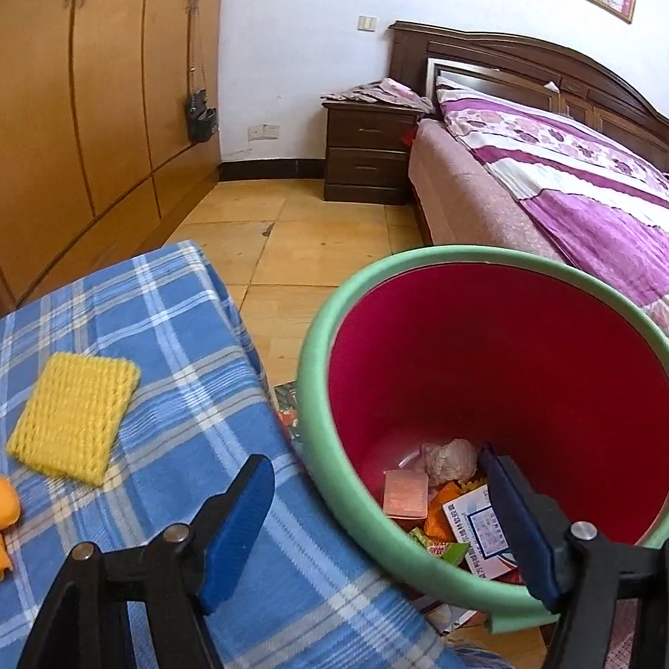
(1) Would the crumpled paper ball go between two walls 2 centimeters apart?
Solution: No
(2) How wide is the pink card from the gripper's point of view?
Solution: 4.6 centimeters
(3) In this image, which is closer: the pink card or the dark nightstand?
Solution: The pink card
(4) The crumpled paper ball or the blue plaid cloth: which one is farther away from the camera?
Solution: The crumpled paper ball
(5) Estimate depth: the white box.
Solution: 30.4 centimeters
